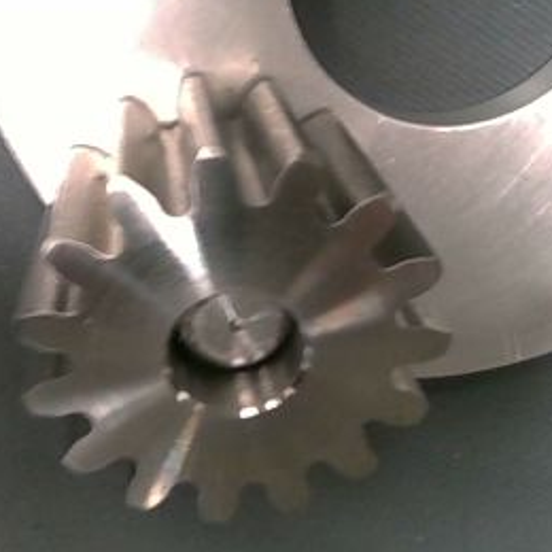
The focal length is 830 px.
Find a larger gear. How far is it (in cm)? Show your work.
Pixel: (228, 289)
Opposite edges: (58, 417), (385, 187)
Apparent size = sqrt((385 - 58)^2 + (417 - 187)^2) = 400 px
True size: about 4.6 cm
Depth = focal length * true size / apparent size = 830 * 4.6 / 400 = 9.5 cm
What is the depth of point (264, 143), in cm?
9.8
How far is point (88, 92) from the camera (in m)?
0.116
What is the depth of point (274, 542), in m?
0.160
